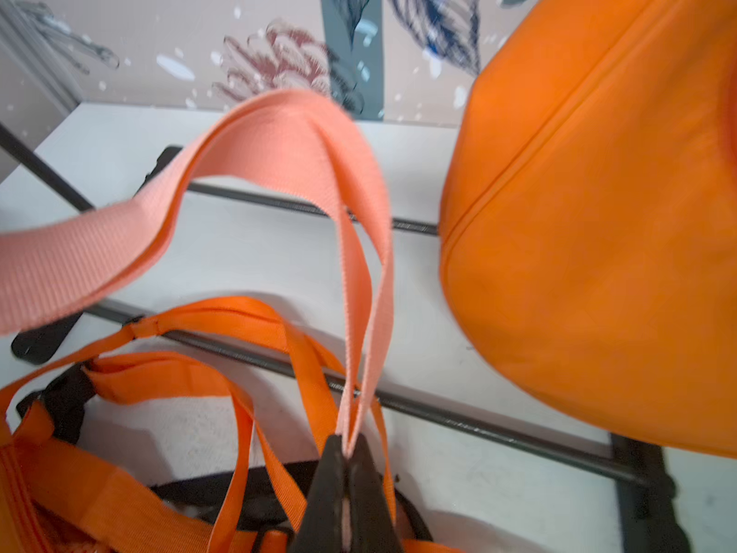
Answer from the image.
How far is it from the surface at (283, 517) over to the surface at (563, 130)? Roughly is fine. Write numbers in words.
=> thirty centimetres
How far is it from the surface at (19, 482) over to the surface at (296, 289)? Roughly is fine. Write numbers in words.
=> twenty-five centimetres
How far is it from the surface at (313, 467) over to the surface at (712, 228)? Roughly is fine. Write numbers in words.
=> twenty-eight centimetres
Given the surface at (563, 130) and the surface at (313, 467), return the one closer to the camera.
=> the surface at (563, 130)
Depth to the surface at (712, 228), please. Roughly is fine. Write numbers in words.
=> sixteen centimetres
